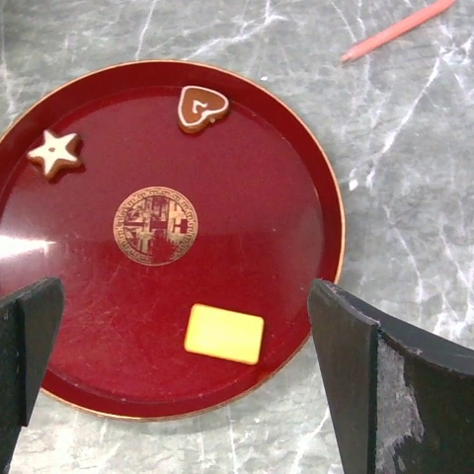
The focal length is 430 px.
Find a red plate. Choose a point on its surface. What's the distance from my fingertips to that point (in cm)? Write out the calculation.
Where the fingertips would meet: at (184, 289), depth ~ 14.9 cm
Red plate: at (235, 182), depth ~ 37.2 cm
Ahead = object depth - fingertip depth = 37.2 - 14.9 = 22.3 cm
Right of the fingertips ~ 3.5 cm
Down from the fingertips ~ -6.4 cm
Distance = sqrt(ahead**2 + right**2 + down**2) = sqrt(22.3**2 + 3.5**2 + (-6.4)**2) = 23.5 cm
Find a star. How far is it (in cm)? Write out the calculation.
Pixel: (52, 155)
Edge pixels: (31, 161), (79, 140)
Span in pixels = sqrt((79 - 31)**2 + (161 - 140)**2) = 52 px
Real span ~ 4.6 cm
Distance from the camera = focal length * real span / span in pixels = 430 * 4.6 / 52 = 38.0 cm
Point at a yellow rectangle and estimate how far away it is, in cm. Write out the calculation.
Pixel: (223, 336)
Edge pixels: (188, 326), (261, 341)
Span in pixels = sqrt((261 - 188)**2 + (341 - 326)**2) = 75 px
Real span ~ 5.5 cm
Distance from the camera = focal length * real span / span in pixels = 430 * 5.5 / 75 = 31.5 cm
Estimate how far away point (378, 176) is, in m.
0.376
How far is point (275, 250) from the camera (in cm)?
35.1
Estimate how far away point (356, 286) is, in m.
0.345
